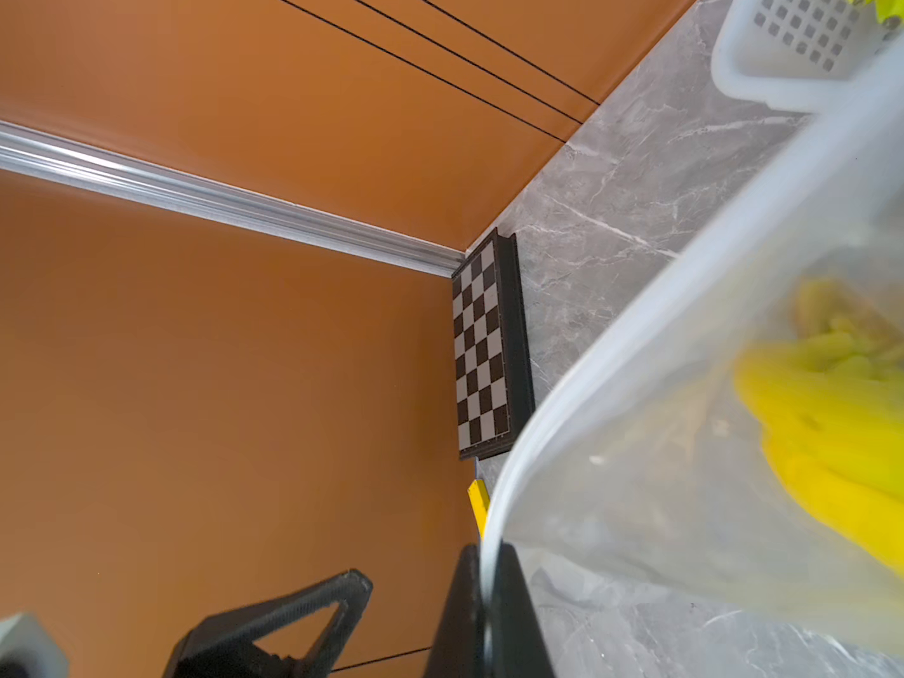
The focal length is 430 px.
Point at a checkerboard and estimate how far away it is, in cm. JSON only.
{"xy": [496, 401], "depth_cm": 61.0}
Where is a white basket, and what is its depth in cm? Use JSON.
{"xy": [797, 41], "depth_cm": 30.8}
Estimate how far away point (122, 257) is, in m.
0.60
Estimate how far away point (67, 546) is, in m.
0.48
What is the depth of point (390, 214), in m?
0.77
